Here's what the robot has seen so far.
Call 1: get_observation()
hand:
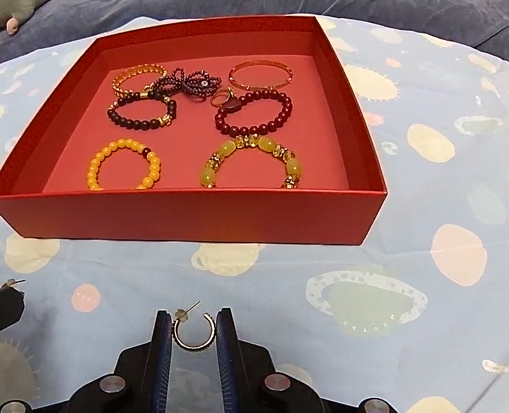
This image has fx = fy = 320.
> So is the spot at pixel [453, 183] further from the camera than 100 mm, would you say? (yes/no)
yes
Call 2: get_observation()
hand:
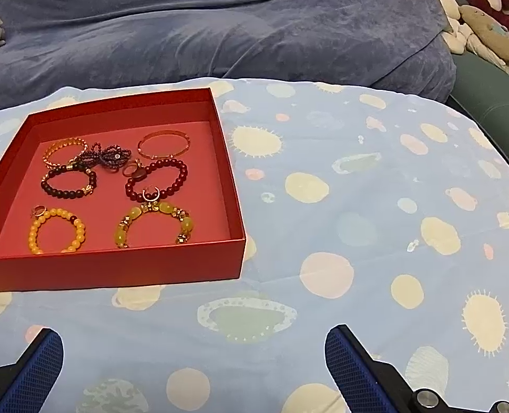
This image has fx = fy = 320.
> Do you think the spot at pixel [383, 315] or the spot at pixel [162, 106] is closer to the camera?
the spot at pixel [383, 315]
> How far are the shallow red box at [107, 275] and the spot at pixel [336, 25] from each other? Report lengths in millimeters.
1080 mm
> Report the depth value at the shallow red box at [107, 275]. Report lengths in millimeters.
222 mm
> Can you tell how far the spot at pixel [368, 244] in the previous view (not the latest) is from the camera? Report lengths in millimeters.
192 mm
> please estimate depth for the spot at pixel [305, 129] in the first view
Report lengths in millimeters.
253 mm
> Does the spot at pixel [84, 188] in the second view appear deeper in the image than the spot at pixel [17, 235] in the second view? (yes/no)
yes
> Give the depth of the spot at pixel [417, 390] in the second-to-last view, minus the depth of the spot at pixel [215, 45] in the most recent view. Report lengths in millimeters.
-709 mm
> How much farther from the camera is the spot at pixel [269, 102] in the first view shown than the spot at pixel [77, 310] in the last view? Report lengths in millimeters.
60 mm
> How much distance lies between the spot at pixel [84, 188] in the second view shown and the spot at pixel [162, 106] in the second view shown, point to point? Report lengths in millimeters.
147 mm
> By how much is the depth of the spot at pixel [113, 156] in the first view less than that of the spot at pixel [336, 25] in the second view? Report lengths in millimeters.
723 mm
